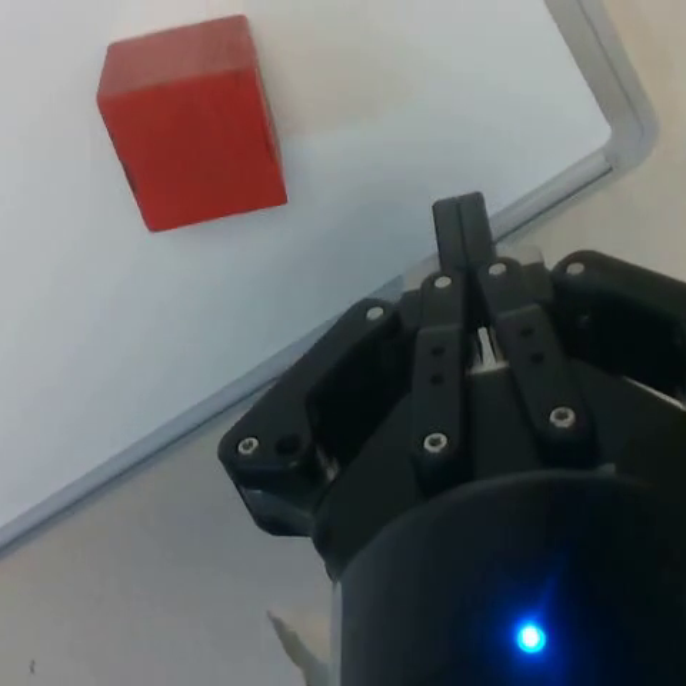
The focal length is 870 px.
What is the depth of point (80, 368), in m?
0.392
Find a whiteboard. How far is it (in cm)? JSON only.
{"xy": [33, 388], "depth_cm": 39.6}
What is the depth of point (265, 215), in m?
0.354
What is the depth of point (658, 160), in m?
0.363
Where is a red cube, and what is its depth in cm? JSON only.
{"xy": [192, 120], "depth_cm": 27.3}
